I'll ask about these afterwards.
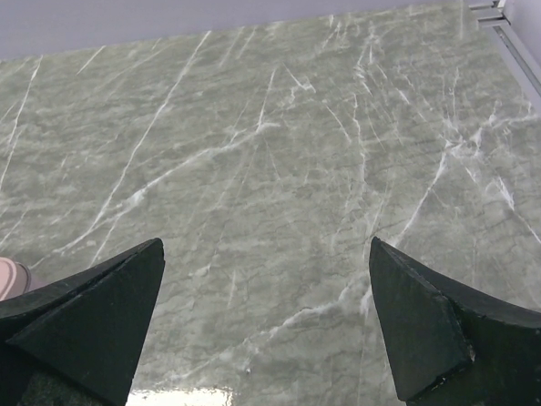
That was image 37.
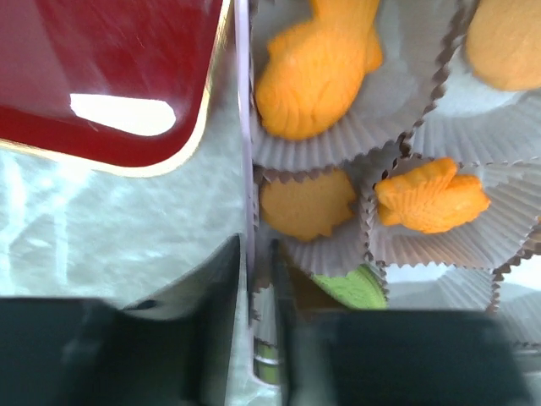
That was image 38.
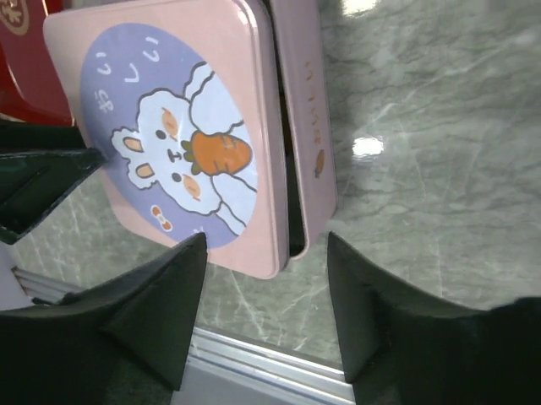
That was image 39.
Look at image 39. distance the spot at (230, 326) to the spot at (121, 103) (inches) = 11.6
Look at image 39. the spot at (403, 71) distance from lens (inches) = 7.9
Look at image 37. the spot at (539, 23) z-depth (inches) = 15.5
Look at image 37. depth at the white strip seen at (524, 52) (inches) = 15.0
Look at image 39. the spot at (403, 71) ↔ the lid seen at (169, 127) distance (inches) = 6.0
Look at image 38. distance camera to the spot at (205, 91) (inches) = 4.6
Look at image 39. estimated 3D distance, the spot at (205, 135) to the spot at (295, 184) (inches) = 2.5
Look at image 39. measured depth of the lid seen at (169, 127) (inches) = 8.6
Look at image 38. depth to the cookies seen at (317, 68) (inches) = 4.3
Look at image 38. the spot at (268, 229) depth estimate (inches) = 6.0
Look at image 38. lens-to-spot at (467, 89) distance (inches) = 5.0
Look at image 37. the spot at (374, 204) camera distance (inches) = 11.3
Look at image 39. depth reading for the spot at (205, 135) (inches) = 8.1
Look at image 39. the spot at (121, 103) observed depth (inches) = 9.0
